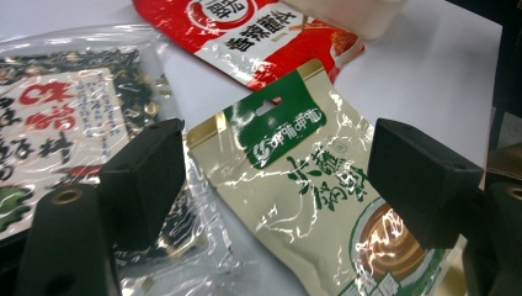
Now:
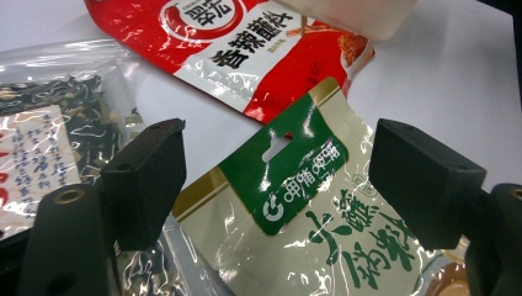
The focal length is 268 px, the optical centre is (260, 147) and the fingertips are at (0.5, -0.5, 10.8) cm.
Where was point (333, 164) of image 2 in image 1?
[312, 125]
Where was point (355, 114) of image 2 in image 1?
[337, 91]
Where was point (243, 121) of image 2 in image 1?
[245, 91]
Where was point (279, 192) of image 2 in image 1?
[267, 139]
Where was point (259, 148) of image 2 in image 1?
[253, 105]
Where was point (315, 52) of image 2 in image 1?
[310, 43]
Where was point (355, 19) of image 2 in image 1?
[348, 19]
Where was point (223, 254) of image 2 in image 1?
[220, 176]
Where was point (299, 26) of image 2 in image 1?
[301, 23]
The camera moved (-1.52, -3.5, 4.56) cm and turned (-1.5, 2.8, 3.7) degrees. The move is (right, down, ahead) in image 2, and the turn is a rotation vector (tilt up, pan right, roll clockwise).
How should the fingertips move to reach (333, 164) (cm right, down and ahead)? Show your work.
Same point in image 1: (312, 125)
Lens distortion: small
With the camera's turn undone = (312, 125) rotated by (1.5, -2.8, -3.7) degrees = (297, 115)
Parallax in y = 115 - 164 = -49 px
Pixels from centre = 115 - 147 = -32 px
Depth = (focal length * move down - pixels from centre * move ahead) / parallax = (268 * (-3.5) - (-32) * 4.56) / (-49) = (-938 - (-145.92)) / (-49) = -792.08 / (-49) = 16.2 cm
Right of the camera = (x - centre x) * depth / focal length = (333 - 260) * 16.2 / 268 = 4.4 cm
Down from the camera = (y - centre y) * depth / focal length = (164 - 147) * 16.2 / 268 = 1.0 cm
Offset = (right, down, depth) - fingertips = (4.4, 1.0, 16.2) - (0.5, -0.5, 10.8) = (3.9, 1.5, 5.4) cm
Would the fingertips close on that exact spot? no
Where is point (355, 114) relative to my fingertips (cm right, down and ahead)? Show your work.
Same point in image 1: (337, 91)
Lens distortion: small
With the camera's turn undone = (337, 91) rotated by (1.5, -2.8, -3.7) degrees = (319, 80)
Parallax in x = 319 - 355 = -36 px
Pixels from centre = 319 - 260 = 59 px
Depth = (focal length * move right - pixels from centre * move ahead) / parallax = (268 * (-1.52) - 59 * 4.56) / (-36) = (-407.36 - 269.04) / (-36) = -676.4 / (-36) = 18.8 cm
Right of the camera = (x - centre x) * depth / focal length = (355 - 260) * 18.8 / 268 = 6.7 cm
Down from the camera = (y - centre y) * depth / focal length = (114 - 147) * 18.8 / 268 = -2.3 cm
Offset = (right, down, depth) - fingertips = (6.7, -2.3, 18.8) - (0.5, -0.5, 10.8) = (6.2, -1.8, 8.0) cm
Would the fingertips close on that exact spot? no
